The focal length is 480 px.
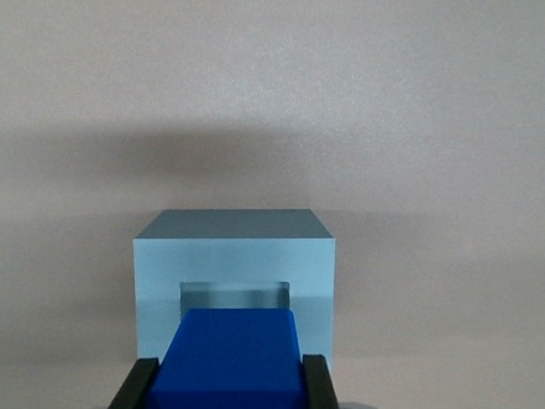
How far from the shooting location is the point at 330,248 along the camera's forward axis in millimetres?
216

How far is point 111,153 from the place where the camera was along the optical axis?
281 mm

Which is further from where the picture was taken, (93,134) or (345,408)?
(93,134)

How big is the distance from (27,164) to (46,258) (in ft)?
0.190

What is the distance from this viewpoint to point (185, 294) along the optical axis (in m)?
0.220

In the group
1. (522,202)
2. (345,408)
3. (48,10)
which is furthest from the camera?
(522,202)

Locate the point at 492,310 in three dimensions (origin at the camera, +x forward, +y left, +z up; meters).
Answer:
(0.308, -0.142, -0.069)

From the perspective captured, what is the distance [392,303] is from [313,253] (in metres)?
0.113

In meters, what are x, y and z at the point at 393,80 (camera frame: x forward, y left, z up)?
(0.285, -0.072, 0.074)

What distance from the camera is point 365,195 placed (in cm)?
29.3

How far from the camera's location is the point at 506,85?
0.289m

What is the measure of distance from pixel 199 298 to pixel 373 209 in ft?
0.419

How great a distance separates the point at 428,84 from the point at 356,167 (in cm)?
6.5

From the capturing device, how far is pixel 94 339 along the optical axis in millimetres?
296

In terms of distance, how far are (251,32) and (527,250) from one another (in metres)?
0.218

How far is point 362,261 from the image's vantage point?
29.9 centimetres

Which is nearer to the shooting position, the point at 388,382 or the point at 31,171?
the point at 31,171

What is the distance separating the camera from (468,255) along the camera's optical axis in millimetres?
302

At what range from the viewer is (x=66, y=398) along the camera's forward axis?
0.300m

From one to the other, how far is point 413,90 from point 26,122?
23.0 cm

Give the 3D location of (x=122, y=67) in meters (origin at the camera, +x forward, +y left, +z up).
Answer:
(0.275, 0.087, 0.080)

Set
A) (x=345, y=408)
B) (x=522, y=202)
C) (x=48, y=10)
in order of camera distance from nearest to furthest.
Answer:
1. (x=345, y=408)
2. (x=48, y=10)
3. (x=522, y=202)

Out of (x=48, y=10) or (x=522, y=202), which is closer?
(x=48, y=10)
